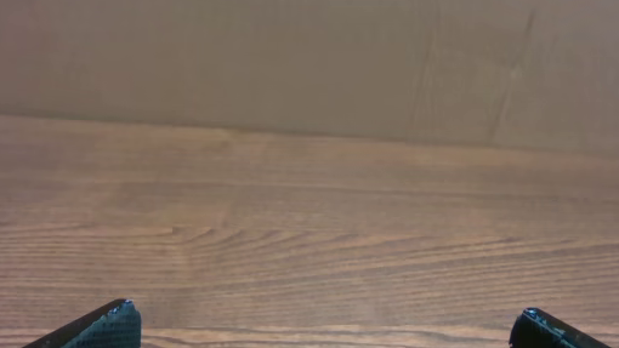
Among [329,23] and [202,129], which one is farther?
[202,129]

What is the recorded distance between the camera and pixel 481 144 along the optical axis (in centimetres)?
65.5

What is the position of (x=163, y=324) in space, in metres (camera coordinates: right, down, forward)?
(-0.108, 0.111, 0.293)

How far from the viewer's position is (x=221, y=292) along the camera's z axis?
0.324 meters

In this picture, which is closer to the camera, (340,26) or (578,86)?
(340,26)

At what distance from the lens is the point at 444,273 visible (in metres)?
0.368

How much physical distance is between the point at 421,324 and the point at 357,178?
0.237 metres

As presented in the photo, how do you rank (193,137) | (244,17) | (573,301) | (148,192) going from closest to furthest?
1. (573,301)
2. (148,192)
3. (244,17)
4. (193,137)

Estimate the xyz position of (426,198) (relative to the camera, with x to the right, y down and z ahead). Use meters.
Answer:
(0.147, 0.030, 0.487)

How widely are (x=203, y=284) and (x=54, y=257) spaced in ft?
0.435

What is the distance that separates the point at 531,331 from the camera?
0.278 ft

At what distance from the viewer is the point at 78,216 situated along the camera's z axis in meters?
0.396

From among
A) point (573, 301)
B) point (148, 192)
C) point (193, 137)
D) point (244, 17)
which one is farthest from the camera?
point (193, 137)

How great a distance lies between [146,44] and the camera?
0.556 meters

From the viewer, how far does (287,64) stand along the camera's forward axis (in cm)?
57.7

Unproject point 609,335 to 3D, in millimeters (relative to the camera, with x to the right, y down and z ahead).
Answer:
(255, 137, 316)

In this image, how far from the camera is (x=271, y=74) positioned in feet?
1.914

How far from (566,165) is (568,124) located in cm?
7.6

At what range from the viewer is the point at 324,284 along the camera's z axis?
0.342m

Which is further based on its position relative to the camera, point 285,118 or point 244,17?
point 285,118

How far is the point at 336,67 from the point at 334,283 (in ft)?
1.138

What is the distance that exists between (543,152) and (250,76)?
0.504 meters

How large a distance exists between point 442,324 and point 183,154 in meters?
0.380
